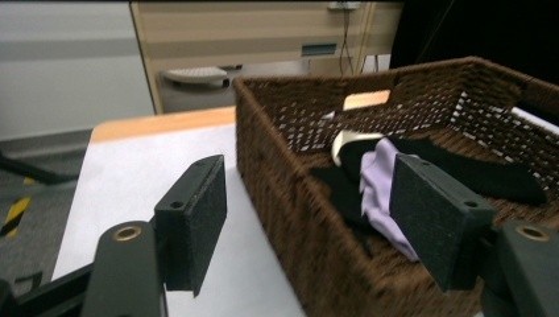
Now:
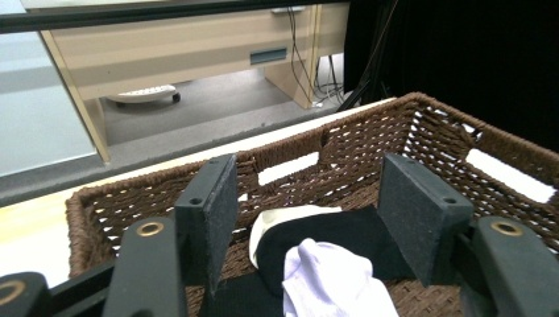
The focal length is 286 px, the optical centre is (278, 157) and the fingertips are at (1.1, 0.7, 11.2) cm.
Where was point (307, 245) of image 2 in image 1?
[384, 142]
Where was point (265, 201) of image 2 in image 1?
[346, 121]
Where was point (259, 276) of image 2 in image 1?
[341, 169]
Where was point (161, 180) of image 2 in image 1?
[285, 82]
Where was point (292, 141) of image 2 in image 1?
[373, 76]
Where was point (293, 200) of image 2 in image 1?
[364, 127]
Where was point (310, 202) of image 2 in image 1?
[377, 133]
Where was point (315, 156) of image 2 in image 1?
[387, 94]
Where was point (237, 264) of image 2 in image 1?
[321, 165]
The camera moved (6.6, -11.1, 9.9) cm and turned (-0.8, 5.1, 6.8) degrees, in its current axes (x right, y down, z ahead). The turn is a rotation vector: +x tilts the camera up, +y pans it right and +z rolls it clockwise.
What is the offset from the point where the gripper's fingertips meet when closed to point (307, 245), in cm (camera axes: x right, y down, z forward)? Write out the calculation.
In image 1: (384, 142)
Lens distortion: small
Without the rotation = (384, 142) rotated by (0.8, -5.1, -6.8) degrees = (353, 128)
Disparity in y = 128 − 245 = -117 px
Pixels from centre = 128 − 157 = -29 px
Depth = (focal length × move down − pixels from centre × move ahead) ÷ disparity = (286 × (-11.1) − (-29) × 9.9) ÷ (-117) = (-3174.6 − (-287.1)) ÷ (-117) = -2887.5 ÷ (-117) = 24.7 cm
Right of the camera = (x − centre x) × depth ÷ focal length = (307 − 278) × 24.7 ÷ 286 = 2.5 cm
Down from the camera = (y − centre y) × depth ÷ focal length = (245 − 157) × 24.7 ÷ 286 = 7.6 cm
From the fingertips = (right, down, depth) − fingertips = (2.5, 7.6, 24.7) − (1.1, 0.7, 11.2) = (1.4, 6.9, 13.5) cm
Between the fingers? no
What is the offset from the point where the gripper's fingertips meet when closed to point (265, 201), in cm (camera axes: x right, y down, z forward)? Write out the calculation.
In image 1: (346, 121)
Lens distortion: small
Without the rotation = (346, 121) rotated by (0.8, -5.1, -6.8) degrees = (315, 111)
Disparity in y = 111 − 201 = -90 px
Pixels from centre = 111 − 157 = -46 px
Depth = (focal length × move down − pixels from centre × move ahead) ÷ disparity = (286 × (-11.1) − (-46) × 9.9) ÷ (-90) = (-3174.6 − (-455.4)) ÷ (-90) = -2719.2 ÷ (-90) = 30.2 cm
Right of the camera = (x − centre x) × depth ÷ focal length = (265 − 278) × 30.2 ÷ 286 = -1.4 cm
Down from the camera = (y − centre y) × depth ÷ focal length = (201 − 157) × 30.2 ÷ 286 = 4.6 cm
From the fingertips = (right, down, depth) − fingertips = (-1.4, 4.6, 30.2) − (1.1, 0.7, 11.2) = (-2.5, 3.9, 19.0) cm
Between the fingers? no
